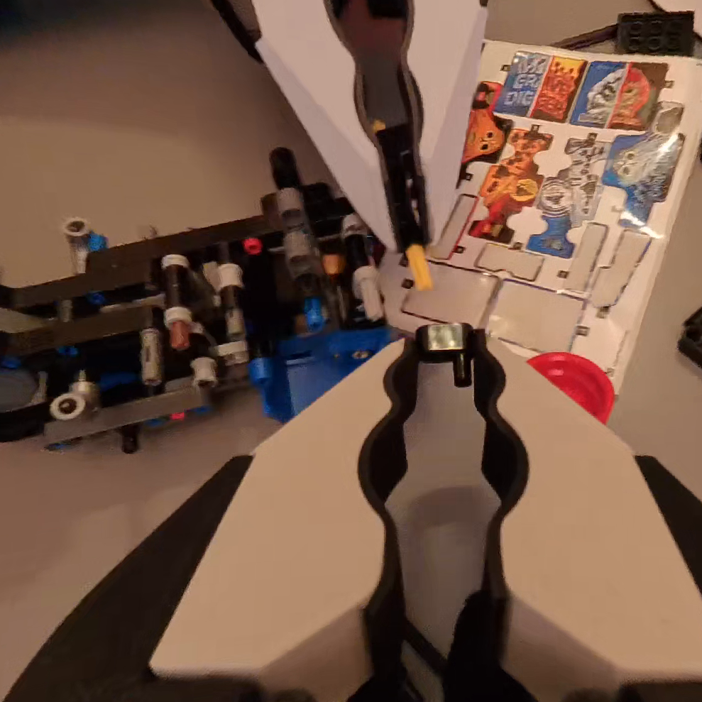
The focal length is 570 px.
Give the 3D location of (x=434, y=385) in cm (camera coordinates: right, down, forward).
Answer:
(3.1, 1.3, 20.0)

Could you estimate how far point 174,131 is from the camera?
11.64 inches

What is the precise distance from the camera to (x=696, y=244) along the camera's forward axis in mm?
196

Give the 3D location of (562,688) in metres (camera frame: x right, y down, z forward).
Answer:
(0.026, 0.041, 0.063)

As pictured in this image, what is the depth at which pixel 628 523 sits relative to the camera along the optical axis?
2.92 inches

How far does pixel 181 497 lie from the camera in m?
0.207

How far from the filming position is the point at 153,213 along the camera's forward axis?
275mm

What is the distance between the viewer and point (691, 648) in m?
0.057

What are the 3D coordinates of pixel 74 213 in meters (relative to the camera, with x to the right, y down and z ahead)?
(-0.119, -0.059, 0.287)

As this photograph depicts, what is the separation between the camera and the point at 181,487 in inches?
8.23

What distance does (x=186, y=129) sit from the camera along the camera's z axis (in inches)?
11.59

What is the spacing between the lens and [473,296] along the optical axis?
212mm
